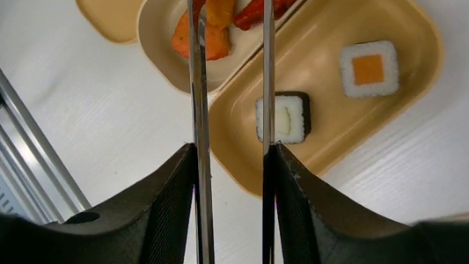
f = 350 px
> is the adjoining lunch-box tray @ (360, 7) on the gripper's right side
yes
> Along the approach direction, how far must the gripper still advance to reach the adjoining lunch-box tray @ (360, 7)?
5.9 inches
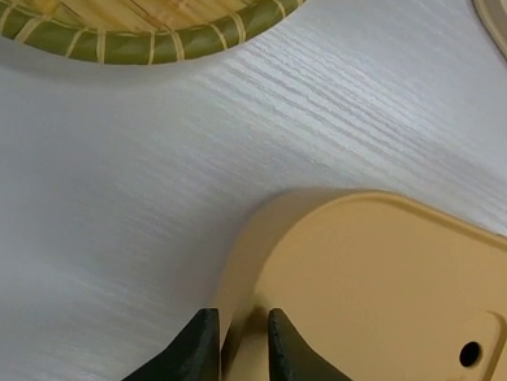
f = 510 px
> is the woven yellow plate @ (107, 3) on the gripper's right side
no
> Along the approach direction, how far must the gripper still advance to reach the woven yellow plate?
3.1 inches
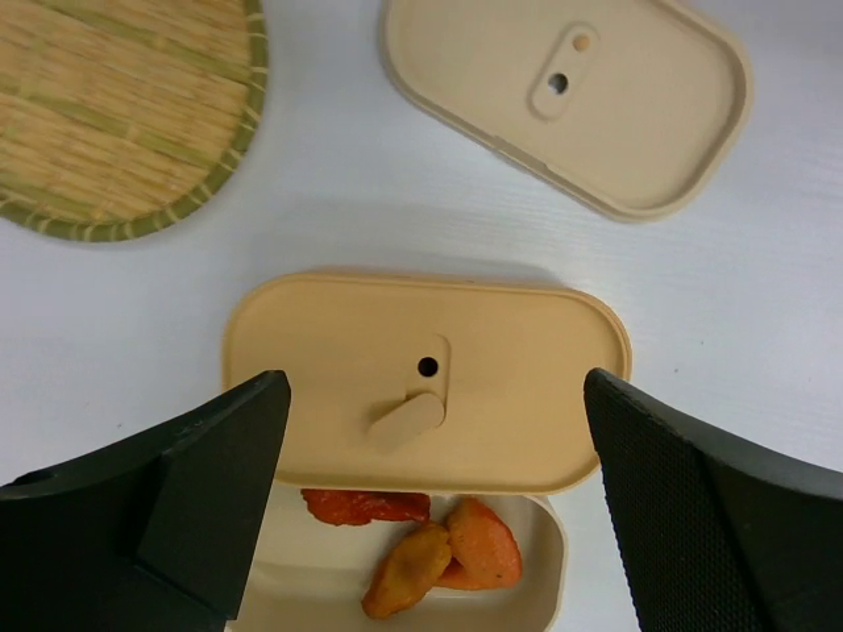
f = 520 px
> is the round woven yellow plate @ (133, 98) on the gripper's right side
no
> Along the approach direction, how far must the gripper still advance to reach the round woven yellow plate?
6.5 inches
